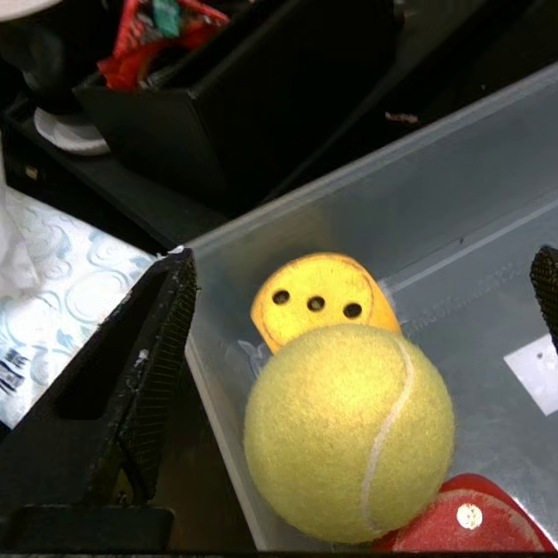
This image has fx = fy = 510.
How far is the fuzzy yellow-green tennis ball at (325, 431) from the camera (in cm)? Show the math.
Physical span: about 6.7 cm
Endpoints: (244, 426), (452, 441)
Apparent span = sqrt((452 - 244)^2 + (441 - 426)^2) = 209 px
Distance = focal length * physical span / apparent span = 510 * 6.7 / 209 = 16.3 cm
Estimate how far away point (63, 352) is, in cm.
25.4
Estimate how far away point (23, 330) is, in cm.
26.2
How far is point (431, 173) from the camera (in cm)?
24.0
